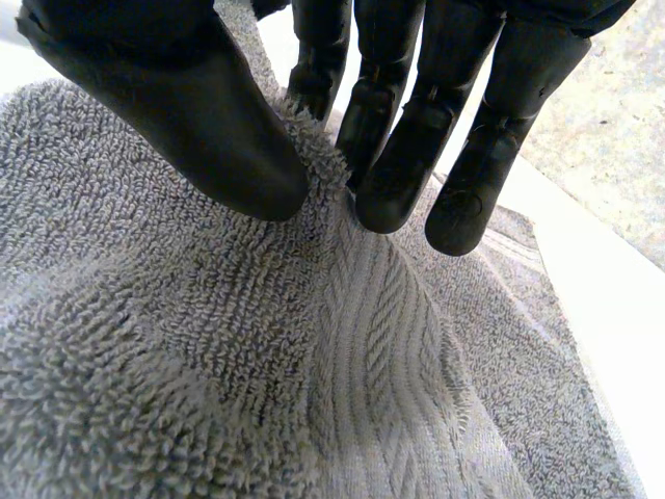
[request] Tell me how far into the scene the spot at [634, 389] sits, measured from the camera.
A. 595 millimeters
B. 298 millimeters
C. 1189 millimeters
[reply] B.
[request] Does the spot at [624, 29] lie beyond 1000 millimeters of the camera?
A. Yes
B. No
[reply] B.
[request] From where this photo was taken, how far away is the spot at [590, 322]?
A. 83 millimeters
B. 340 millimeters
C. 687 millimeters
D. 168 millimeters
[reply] B.
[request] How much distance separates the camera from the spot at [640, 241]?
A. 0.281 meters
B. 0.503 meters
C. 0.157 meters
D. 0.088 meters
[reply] B.
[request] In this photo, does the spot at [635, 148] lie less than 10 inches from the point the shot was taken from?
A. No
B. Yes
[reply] A.
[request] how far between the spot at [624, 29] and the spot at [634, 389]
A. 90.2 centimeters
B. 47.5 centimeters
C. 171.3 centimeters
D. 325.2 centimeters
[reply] B.
